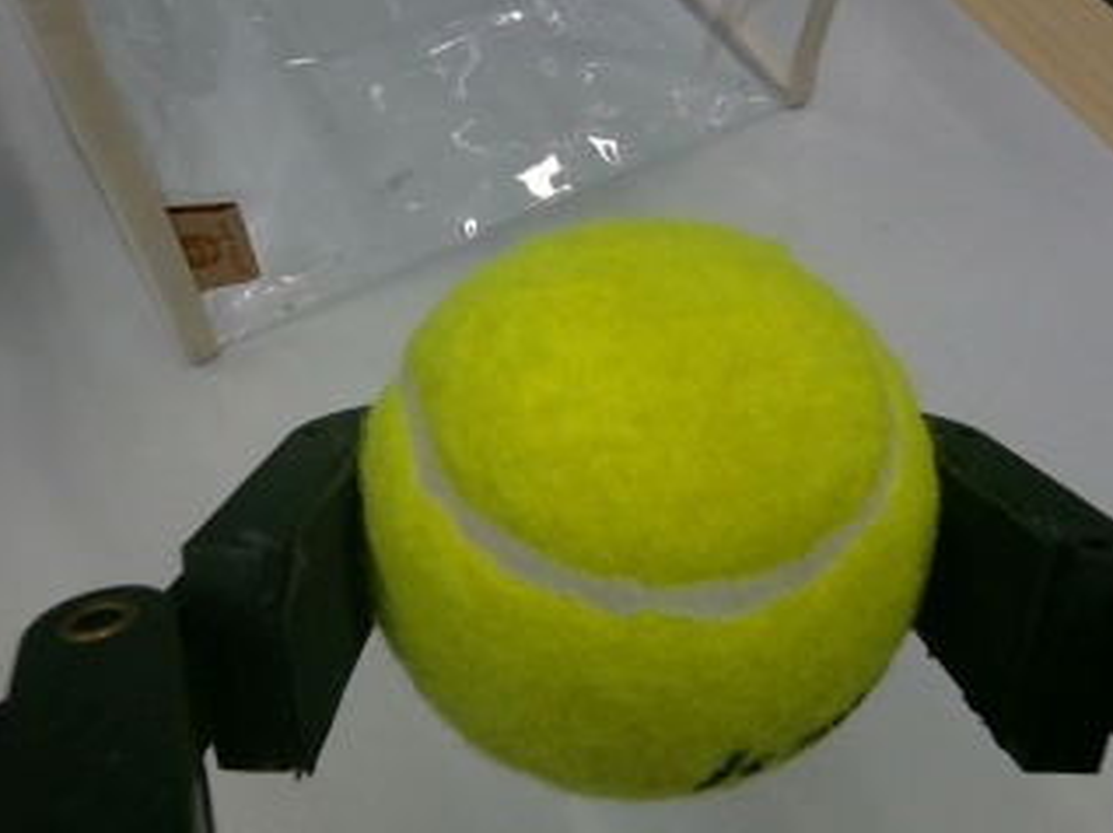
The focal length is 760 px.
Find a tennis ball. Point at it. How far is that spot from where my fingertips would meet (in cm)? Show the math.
Where the fingertips would meet: pixel (626, 456), depth ≈ 11.2 cm
Tennis ball: pixel (652, 491), depth ≈ 6.8 cm
Forward = object depth - fingertip depth = 6.8 - 11.2 = -4.4 cm
Right of the fingertips ≈ -0.1 cm
Down from the fingertips ≈ 0.1 cm
Distance = sqrt(forward^2 + right^2 + down^2) = sqrt((-4.4)^2 + (-0.1)^2 + 0.1^2) = 4.4 cm
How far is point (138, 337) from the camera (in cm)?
24.6
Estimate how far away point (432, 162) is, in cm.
28.1
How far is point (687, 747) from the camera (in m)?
0.07
